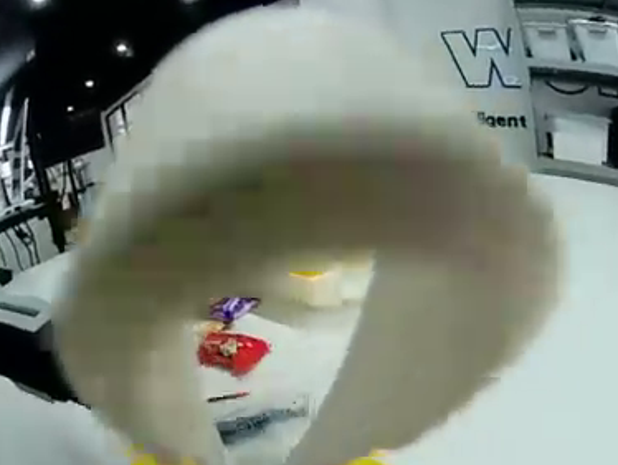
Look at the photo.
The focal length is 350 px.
depth offset the point at 323,364 relative to the point at 250,421 (centimeters) = 4.0
the point at 75,143 depth (from camera) (centimeters) = 213.5
viewer distance to the point at 233,335 (centimeters) = 21.5
the point at 323,330/the point at 247,444 farther from lens = point at 323,330
the point at 551,338 depth value (centimeters) = 18.1
Euclidean the point at 75,143–the point at 551,338 (centimeters) = 281.4
measured distance the point at 323,330 to the point at 323,364 (centimeters) = 3.9
the point at 233,335–the point at 250,421 distance (centimeters) = 7.2
